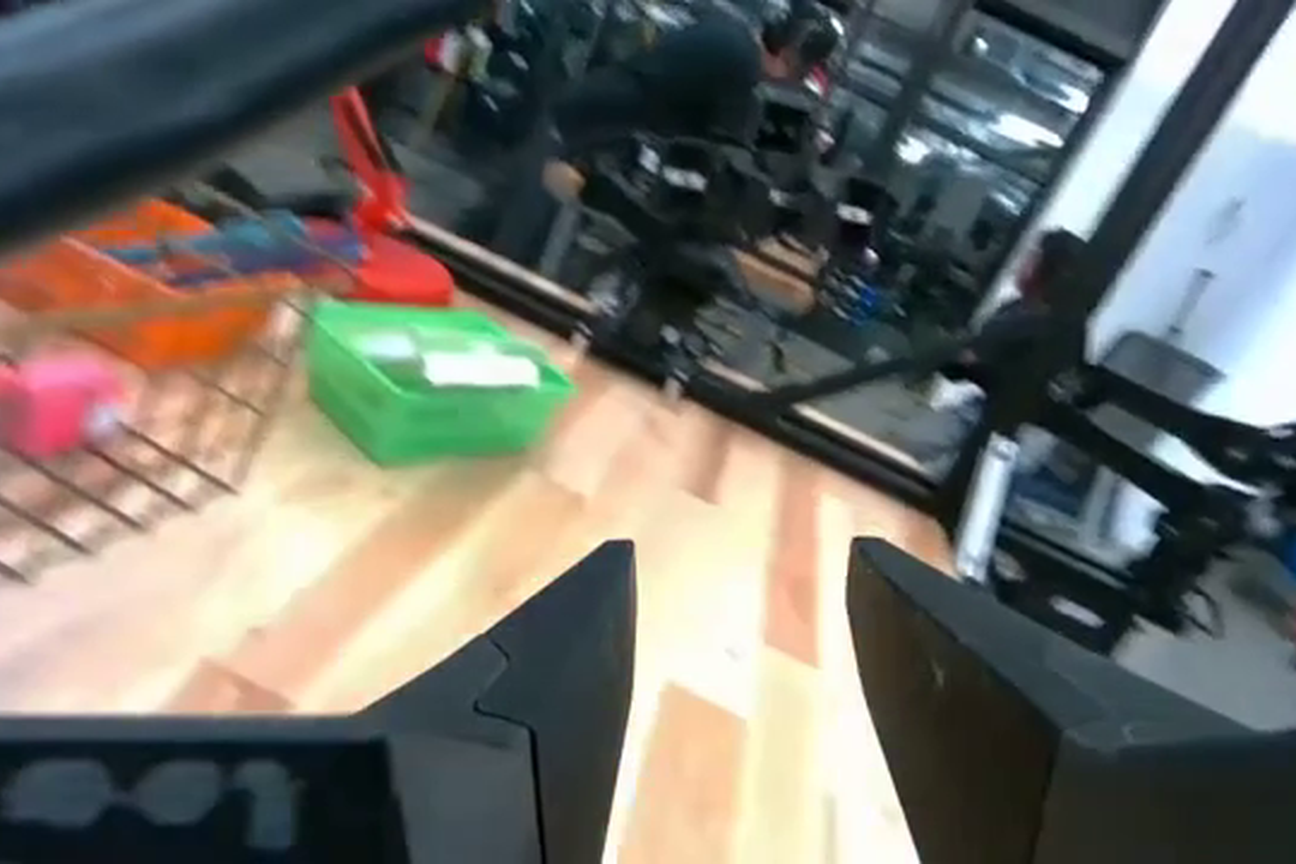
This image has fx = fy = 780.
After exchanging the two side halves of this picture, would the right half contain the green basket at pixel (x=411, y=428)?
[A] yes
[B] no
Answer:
[A] yes
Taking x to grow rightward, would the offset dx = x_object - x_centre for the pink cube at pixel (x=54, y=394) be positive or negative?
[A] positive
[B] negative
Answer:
[B] negative
